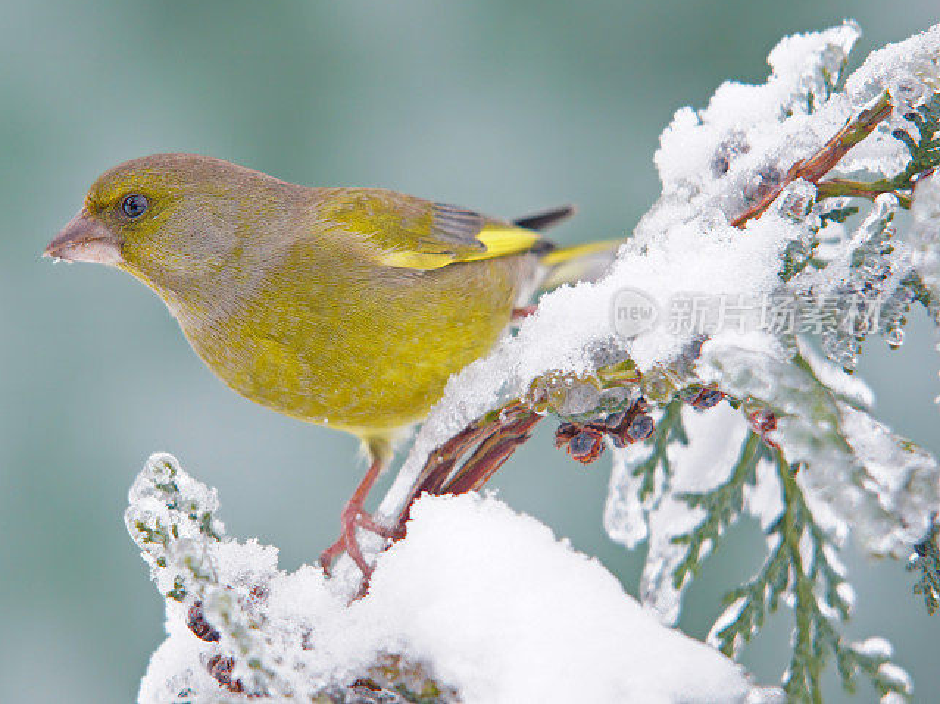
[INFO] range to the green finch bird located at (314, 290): 30 centimeters
